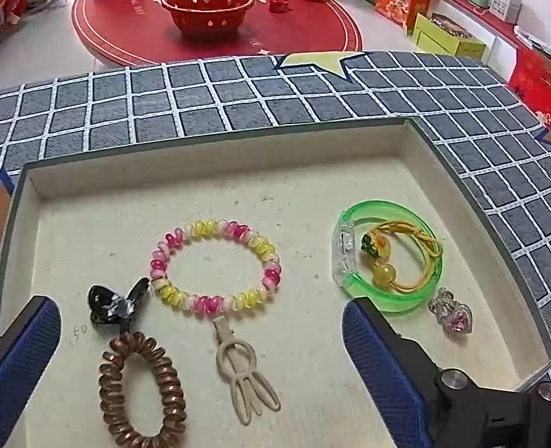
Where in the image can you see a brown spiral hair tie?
(115, 401)

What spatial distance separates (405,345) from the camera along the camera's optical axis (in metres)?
0.091

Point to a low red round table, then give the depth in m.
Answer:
[146,31], 0.666 m

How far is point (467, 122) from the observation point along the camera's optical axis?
0.357 meters

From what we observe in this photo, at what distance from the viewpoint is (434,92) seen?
38.6 centimetres

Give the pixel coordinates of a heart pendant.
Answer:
[454, 320]

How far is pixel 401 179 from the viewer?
0.929ft

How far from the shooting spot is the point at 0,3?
4.044 feet

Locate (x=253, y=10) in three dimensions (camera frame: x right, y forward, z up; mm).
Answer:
(-34, 772, 492)

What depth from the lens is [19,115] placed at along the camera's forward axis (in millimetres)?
292

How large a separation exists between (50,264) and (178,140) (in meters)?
0.115

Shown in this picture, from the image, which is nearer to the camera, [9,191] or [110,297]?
[110,297]

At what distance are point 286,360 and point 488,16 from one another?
2141 mm

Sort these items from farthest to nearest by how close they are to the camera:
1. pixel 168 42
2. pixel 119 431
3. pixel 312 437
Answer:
pixel 168 42 → pixel 312 437 → pixel 119 431

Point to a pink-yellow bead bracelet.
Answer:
[273, 267]

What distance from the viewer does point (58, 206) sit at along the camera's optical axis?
22.5 cm

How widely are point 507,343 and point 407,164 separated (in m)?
0.160

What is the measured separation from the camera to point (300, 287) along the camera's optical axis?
0.698 feet

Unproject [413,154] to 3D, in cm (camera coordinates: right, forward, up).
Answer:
(11.2, 28.4, 5.2)

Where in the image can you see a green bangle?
[429, 222]

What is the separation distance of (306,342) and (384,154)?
170 mm

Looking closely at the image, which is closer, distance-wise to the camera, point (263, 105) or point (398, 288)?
point (398, 288)

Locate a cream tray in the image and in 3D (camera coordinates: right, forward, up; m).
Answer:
(221, 145), at (-0.035, 0.245, 0.052)
